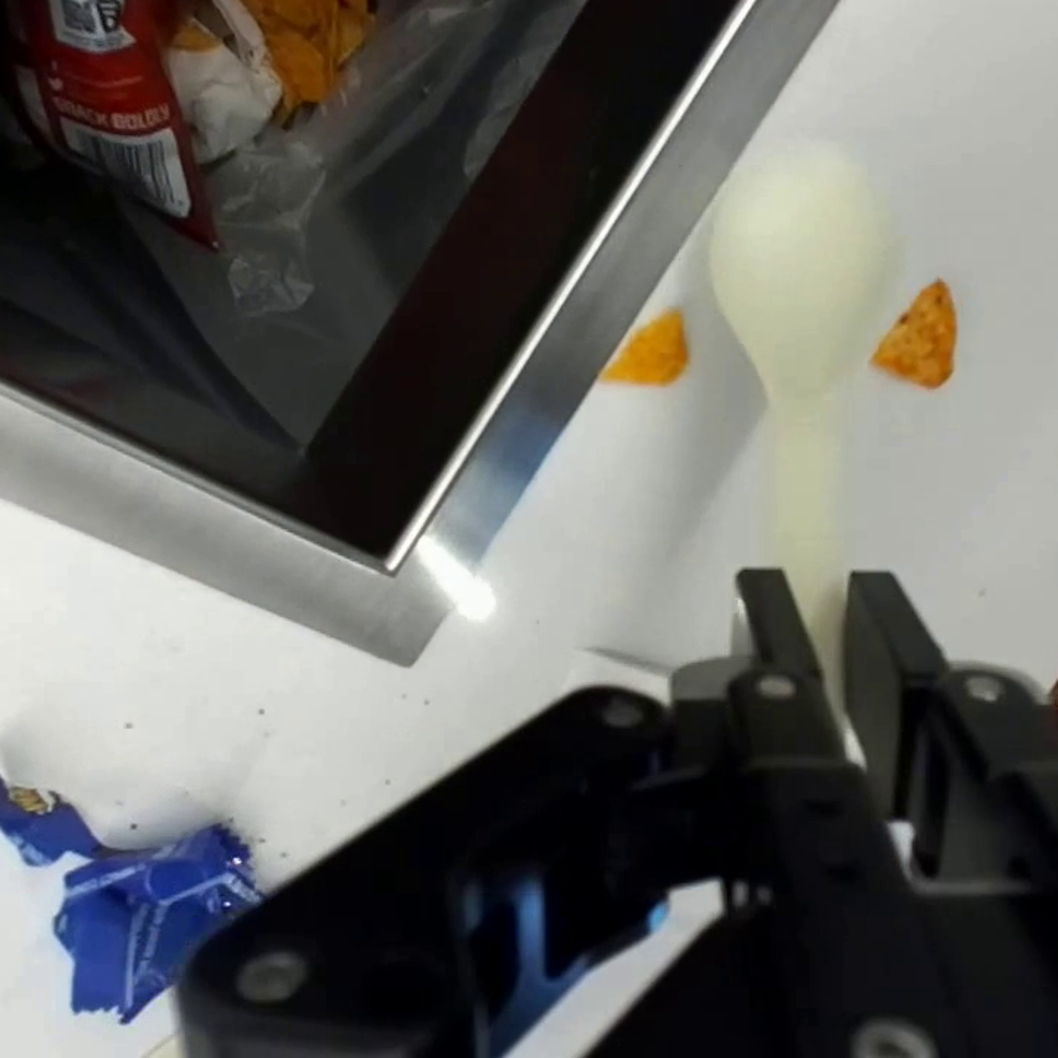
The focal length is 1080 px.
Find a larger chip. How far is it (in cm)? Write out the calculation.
Location: (920, 338)
Opposite edges: (900, 378), (954, 309)
Apparent size = √((954 − 900)² + (378 − 309)²) = 88 px
Physical size ≈ 2.2 cm
Distance = focal length × physical size / apparent size = 1080 × 2.2 / 88 = 27.0 cm
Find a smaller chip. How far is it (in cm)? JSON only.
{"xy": [648, 350], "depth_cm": 23.1}
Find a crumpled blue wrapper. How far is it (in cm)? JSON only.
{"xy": [153, 895], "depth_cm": 21.6}
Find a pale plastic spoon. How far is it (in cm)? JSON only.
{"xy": [803, 266], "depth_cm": 19.8}
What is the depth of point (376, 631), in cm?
22.3
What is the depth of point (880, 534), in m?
0.285
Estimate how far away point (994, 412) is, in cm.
28.9
